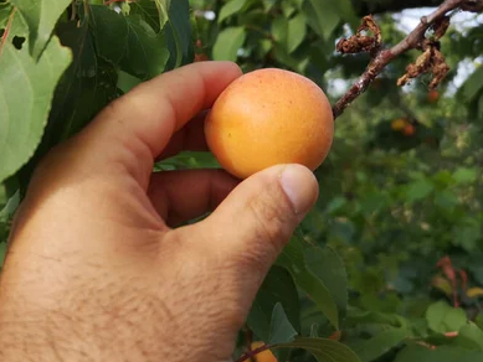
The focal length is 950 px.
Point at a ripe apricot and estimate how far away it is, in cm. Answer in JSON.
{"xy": [270, 123], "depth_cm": 35.8}
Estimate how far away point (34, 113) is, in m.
0.307
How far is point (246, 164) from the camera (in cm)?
37.0
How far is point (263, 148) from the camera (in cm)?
36.2
